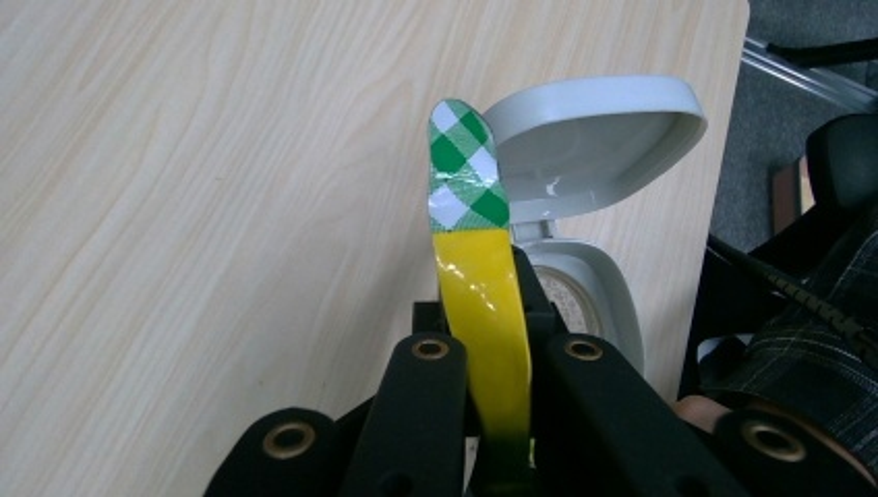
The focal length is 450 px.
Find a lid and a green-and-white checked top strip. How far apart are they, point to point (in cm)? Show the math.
Lid: pixel (593, 133), depth ≈ 14.6 cm
Green-and-white checked top strip: pixel (466, 201), depth ≈ 9.0 cm
Offset in the image plane ≈ 5.3 cm
Depth offset = 14.6 − 9.0 = 5.6 cm
Total distance = √(offset in the image plane² + depth offset²) = √(5.3² + 5.6²) = 7.7 cm
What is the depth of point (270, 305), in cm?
26.5
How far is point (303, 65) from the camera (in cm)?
30.6
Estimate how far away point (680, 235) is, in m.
0.32
